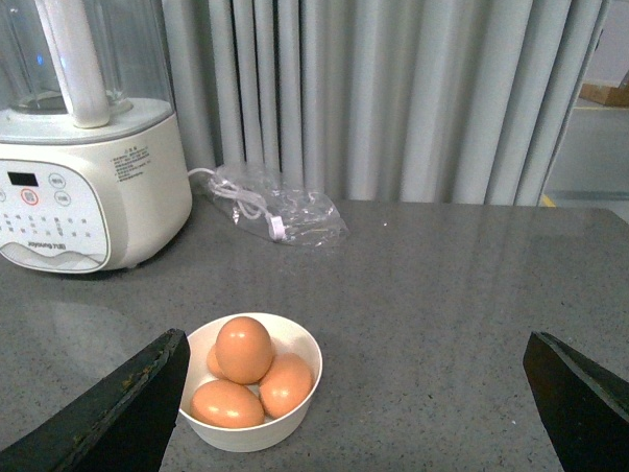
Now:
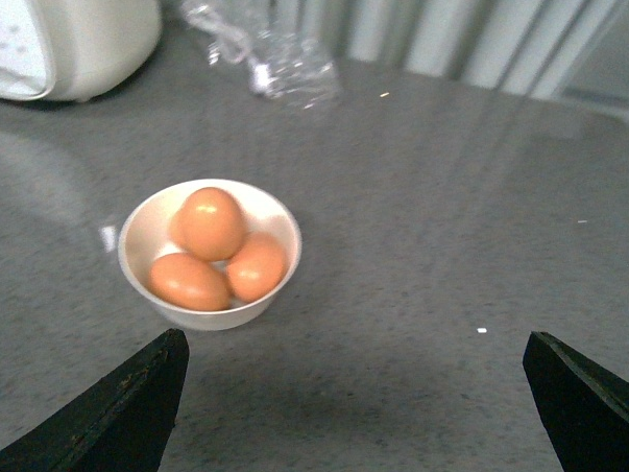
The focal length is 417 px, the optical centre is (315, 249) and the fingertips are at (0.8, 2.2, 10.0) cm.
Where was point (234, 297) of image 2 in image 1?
[268, 414]
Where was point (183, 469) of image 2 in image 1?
out of view
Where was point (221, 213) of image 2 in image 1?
[250, 338]
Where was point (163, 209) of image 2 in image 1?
[201, 343]
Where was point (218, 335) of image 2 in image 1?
[257, 456]
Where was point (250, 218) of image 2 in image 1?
[277, 342]
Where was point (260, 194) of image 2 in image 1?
[283, 320]
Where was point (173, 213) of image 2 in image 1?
[210, 346]
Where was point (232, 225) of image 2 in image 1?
[261, 348]
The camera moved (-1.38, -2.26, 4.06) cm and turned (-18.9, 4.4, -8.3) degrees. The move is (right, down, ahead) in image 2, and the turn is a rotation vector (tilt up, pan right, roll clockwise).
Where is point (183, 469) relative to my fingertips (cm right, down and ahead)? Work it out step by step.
In image 1: out of view, so can't triangulate
Estimated depth ≈ 23.6 cm
Right of the camera ≈ -7.6 cm
Down from the camera ≈ 12.6 cm
Offset = (right, down, depth) - fingertips = (-7.6, 12.6, 23.6) - (0.8, 2.2, 10.0) = (-8.4, 10.4, 13.6) cm
Is that point where the fingertips would close? no
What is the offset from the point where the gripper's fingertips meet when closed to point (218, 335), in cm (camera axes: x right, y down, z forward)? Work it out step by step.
In image 1: (257, 456)
Lens distortion: small
Corrected for the turn = (257, 456) rotated by (18.9, -4.4, 8.3) degrees = (213, 295)
Shift in y = 295 - 335 = -40 px
Pixels from centre = 295 - 249 = 46 px
Depth = (focal length * move down - pixels from centre * move ahead) / shift = (417 * (-2.26) - 46 * 4.06) / (-40) = (-942.42 - 186.76) / (-40) = -1129.18 / (-40) = 28.2 cm
Right of the camera = (x - centre x) * depth / focal length = (218 - 315) * 28.2 / 417 = -6.6 cm
Down from the camera = (y - centre y) * depth / focal length = (335 - 249) * 28.2 / 417 = 5.8 cm
Offset = (right, down, depth) - fingertips = (-6.6, 5.8, 28.2) - (0.8, 2.2, 10.0) = (-7.4, 3.6, 18.2) cm
Is that point where the fingertips would close? no
